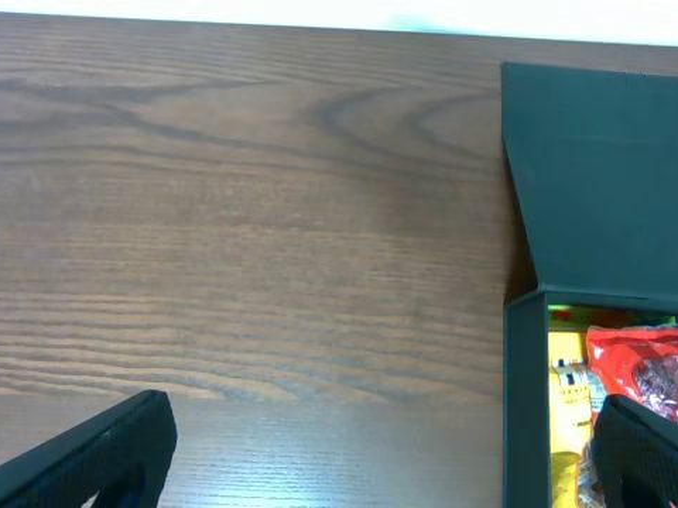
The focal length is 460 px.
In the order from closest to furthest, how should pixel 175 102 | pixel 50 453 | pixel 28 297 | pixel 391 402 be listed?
1. pixel 50 453
2. pixel 391 402
3. pixel 28 297
4. pixel 175 102

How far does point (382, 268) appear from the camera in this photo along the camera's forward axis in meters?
0.40

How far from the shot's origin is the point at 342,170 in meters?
0.42

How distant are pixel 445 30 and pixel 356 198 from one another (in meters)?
0.20

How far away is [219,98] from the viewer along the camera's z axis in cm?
44.3

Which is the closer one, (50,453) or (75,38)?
(50,453)

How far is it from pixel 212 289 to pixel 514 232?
26.7 centimetres

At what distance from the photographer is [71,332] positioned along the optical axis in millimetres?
394

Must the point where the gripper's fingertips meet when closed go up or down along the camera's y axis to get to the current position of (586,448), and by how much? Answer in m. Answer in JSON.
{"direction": "down", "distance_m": 0.103}

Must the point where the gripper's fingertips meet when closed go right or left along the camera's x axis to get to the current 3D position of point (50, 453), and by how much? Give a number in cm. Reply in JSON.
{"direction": "left", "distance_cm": 4.9}

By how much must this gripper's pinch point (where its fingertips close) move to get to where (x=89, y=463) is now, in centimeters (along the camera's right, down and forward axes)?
(-4.6, -0.1, -2.1)

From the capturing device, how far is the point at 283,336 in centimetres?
38.5

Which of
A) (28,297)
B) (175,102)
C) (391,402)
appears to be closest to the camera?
(391,402)

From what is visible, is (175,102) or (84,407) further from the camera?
(175,102)

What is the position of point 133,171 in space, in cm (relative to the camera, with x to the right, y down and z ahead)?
(-18.3, -7.4, 42.7)

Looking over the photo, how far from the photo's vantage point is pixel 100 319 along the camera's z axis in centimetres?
39.5

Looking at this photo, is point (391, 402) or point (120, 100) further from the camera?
point (120, 100)

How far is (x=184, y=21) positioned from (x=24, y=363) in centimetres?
34.1

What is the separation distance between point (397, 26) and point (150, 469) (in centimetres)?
46.4

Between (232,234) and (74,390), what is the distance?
0.17 m

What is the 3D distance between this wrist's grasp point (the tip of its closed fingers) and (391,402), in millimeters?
289

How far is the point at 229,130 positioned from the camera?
43.4 centimetres

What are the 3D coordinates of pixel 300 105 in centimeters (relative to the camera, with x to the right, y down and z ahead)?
(-3.6, -14.0, 43.7)

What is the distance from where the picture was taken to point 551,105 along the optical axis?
42.6 centimetres

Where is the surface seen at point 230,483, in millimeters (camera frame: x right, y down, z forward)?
(-82, 177, 360)

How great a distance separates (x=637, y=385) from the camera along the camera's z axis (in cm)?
29.7

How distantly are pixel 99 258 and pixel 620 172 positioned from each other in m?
0.46
